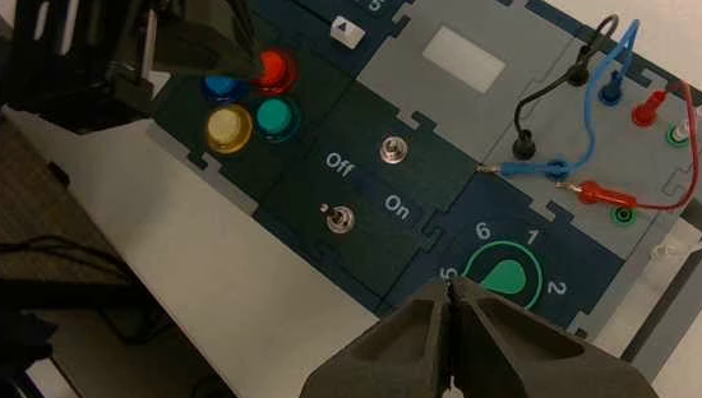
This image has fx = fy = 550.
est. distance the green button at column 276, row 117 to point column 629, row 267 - 0.228 metres
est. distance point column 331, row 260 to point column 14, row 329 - 0.265 metres
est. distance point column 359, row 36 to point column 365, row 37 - 0.007 metres
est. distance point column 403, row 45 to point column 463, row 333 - 0.263 metres
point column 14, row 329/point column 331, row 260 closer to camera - point column 331, row 260
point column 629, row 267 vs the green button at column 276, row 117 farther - the green button at column 276, row 117
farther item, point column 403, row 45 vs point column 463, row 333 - point column 403, row 45
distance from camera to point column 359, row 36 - 0.347 metres
